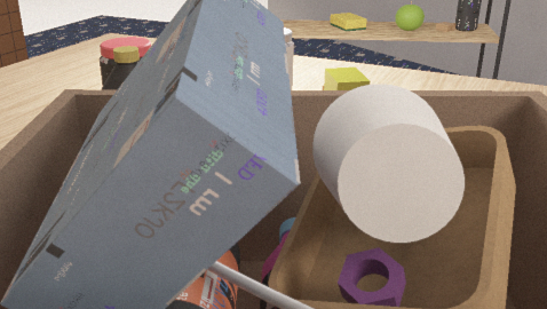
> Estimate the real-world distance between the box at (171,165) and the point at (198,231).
3 centimetres
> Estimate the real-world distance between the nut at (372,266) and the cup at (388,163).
7 centimetres
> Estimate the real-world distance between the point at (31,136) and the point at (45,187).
4 centimetres
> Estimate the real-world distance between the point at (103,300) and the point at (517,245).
36 centimetres
